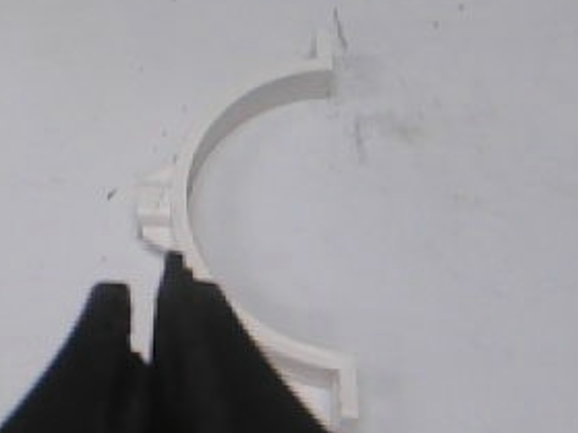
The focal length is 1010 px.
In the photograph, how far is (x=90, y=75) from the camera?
0.391 meters

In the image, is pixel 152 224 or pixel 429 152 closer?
pixel 152 224

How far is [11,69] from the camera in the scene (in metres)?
0.389

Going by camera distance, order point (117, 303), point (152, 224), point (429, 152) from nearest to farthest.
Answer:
point (117, 303), point (152, 224), point (429, 152)

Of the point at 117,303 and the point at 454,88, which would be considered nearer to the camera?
the point at 117,303

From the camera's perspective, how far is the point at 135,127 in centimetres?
38.3

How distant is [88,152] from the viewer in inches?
14.79

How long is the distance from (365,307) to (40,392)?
0.269m

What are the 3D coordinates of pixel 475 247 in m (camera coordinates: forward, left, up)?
(0.375, -0.065, -0.010)

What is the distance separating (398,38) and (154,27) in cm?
9.9

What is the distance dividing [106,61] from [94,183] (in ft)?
0.182

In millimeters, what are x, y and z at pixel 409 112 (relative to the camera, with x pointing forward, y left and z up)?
(398, -46, 40)

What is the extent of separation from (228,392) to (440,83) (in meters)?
0.325

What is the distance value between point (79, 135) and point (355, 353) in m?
0.129

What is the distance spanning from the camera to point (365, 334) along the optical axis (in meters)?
0.356

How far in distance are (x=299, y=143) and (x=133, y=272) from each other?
8.1 centimetres

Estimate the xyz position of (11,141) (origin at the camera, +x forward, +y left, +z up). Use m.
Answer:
(0.374, 0.105, 0.028)

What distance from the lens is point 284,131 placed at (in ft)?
1.276

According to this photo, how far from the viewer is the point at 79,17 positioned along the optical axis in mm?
403

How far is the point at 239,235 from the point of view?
0.367 metres

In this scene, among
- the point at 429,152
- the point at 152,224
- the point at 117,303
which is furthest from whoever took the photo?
the point at 429,152

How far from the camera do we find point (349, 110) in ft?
1.300
